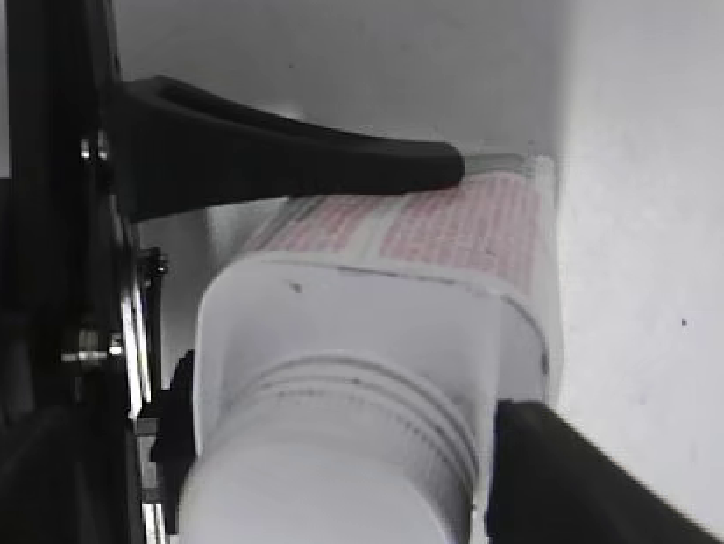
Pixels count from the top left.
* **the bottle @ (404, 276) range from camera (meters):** 0.125
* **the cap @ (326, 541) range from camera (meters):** 0.104
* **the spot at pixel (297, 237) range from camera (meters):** 0.138
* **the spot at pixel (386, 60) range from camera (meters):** 0.197
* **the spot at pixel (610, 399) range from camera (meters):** 0.221
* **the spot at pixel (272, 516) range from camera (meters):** 0.104
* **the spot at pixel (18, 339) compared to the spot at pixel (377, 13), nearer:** spot at pixel (18, 339)
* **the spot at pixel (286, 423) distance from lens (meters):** 0.103
